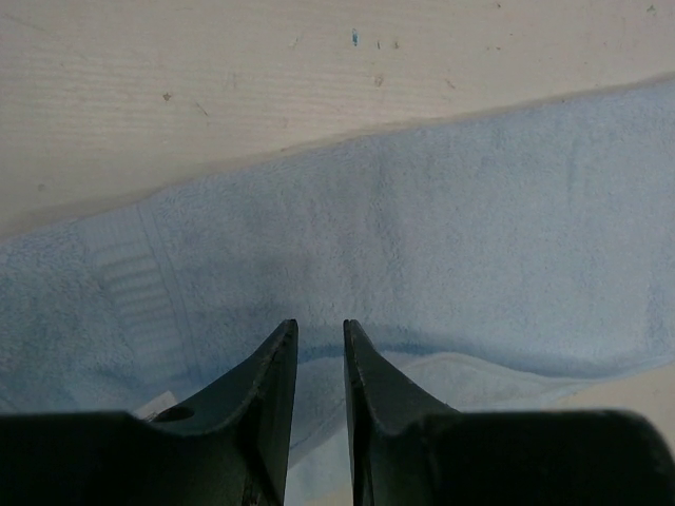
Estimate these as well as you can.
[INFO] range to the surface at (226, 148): 6.4 in
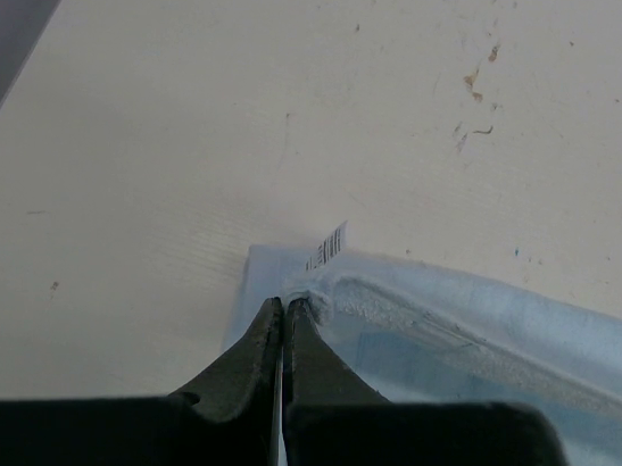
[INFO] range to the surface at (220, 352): 10.6 in
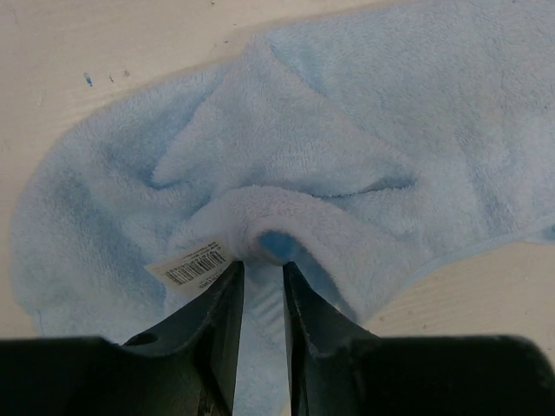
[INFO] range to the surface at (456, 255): 7.8 in
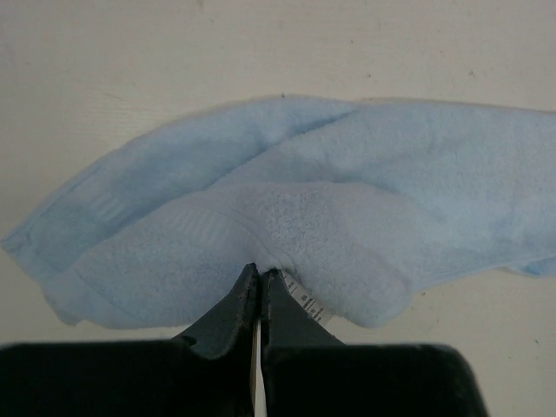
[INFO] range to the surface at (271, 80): 9.6 in
